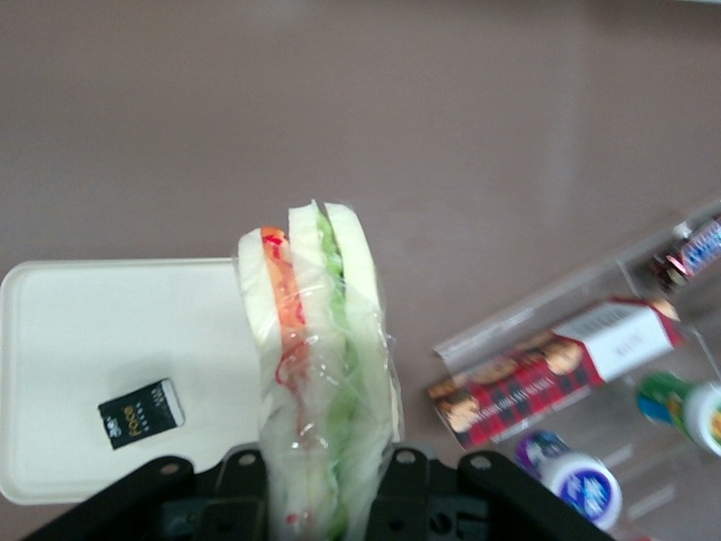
Q1. the depth at the spot at (323, 354)?
A1. 124 millimetres

Q2. Give an estimate of the distance between the cream tray @ (69, 327) and the small black box @ (139, 413).
A2. 135 millimetres

Q3. What's the range from the camera to the small black box @ (139, 413)?
A3. 464 millimetres

Q4. The sandwich @ (317, 362) is how far from the camera?
A4. 122 millimetres

Q5. Hey, which is nearer the camera, the cream tray @ (69, 327) or the red cookie box @ (553, 366)?
A5. the red cookie box

Q6. Taking the spot at (317, 363) as the closer one, how much farther is the spot at (521, 229)?
A6. 396 millimetres

Q7. Estimate how far from the lens the spot at (559, 415) is.
A7. 501 millimetres

